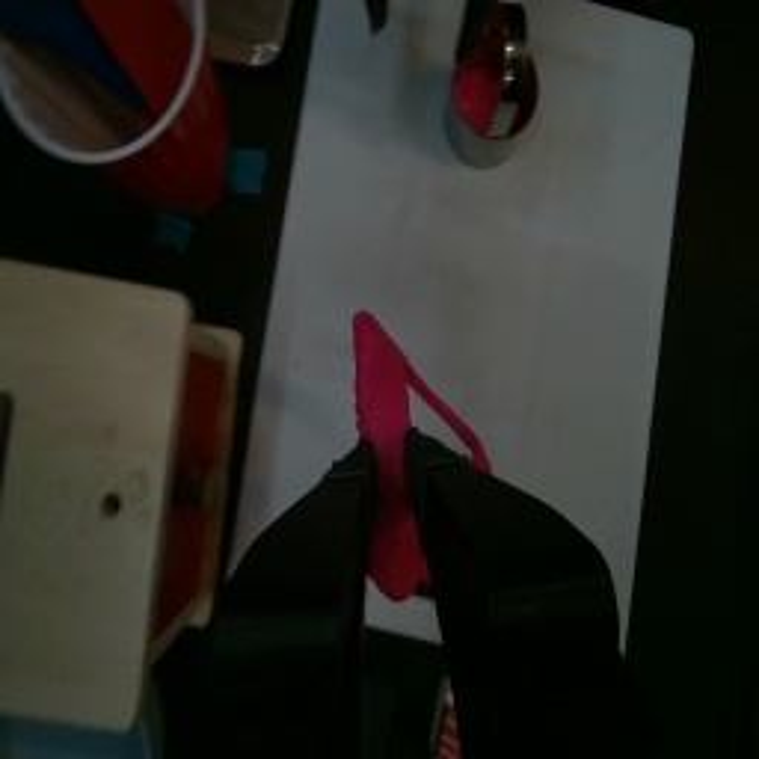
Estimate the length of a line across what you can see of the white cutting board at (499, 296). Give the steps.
Actual size ≈ 26.8 cm
Edge pixels: (279, 263), (660, 321)
Size in pixels = sqrt((660 - 279)^2 + (321 - 263)^2) = 385 px
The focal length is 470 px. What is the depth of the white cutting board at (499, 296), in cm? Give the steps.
Depth = focal length * actual size / size in pixels = 470 * 26.8 / 385 = 32.7 cm
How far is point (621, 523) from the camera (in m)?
0.32
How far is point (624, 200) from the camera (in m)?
0.33
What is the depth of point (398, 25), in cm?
32.4
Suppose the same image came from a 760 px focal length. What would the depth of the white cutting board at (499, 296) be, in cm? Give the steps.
Depth = focal length * actual size / size in pixels = 760 * 26.8 / 385 = 52.9 cm
